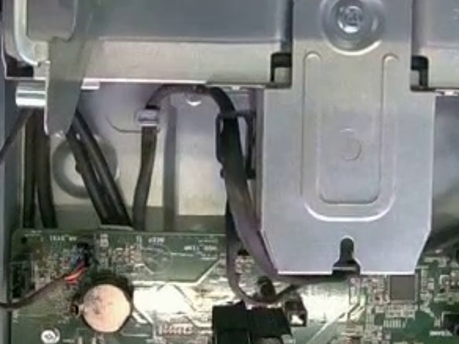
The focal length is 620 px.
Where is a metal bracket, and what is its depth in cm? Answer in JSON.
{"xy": [348, 132], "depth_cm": 17.6}
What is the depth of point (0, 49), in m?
0.247
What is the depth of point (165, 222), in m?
0.274
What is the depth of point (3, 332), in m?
0.255
